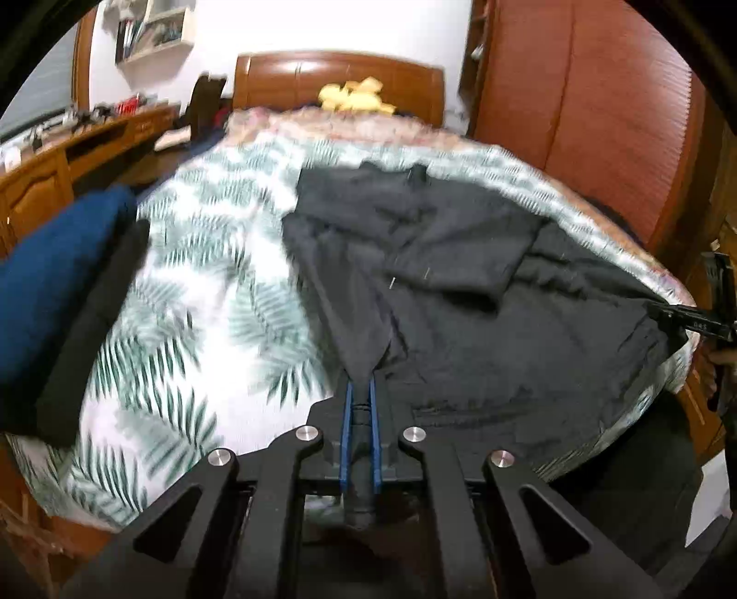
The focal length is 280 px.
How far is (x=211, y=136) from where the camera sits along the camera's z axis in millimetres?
925

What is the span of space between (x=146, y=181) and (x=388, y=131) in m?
1.136

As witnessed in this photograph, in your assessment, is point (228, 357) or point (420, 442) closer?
point (420, 442)

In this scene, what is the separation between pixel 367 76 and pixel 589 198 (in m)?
1.463

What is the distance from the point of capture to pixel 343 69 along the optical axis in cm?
127.9

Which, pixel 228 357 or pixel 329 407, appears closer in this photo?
pixel 329 407

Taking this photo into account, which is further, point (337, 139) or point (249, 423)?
point (337, 139)

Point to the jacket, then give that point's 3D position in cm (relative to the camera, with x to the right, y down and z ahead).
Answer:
(460, 286), at (9.1, -2.5, 25.4)

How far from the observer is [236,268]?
28.3 cm

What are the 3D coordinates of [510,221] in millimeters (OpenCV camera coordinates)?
(246, -152, 410)

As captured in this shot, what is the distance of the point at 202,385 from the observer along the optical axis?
17.5 cm

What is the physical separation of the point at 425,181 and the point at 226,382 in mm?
568

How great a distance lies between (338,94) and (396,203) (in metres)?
1.379

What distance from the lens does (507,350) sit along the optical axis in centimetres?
21.8

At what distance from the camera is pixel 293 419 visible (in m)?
0.166

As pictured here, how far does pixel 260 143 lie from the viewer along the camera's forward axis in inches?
31.20

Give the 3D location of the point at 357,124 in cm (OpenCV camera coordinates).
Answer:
(-2.5, -95.9, 122.0)

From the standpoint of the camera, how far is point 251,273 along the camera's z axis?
283 millimetres

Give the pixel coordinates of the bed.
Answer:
[193, 295]
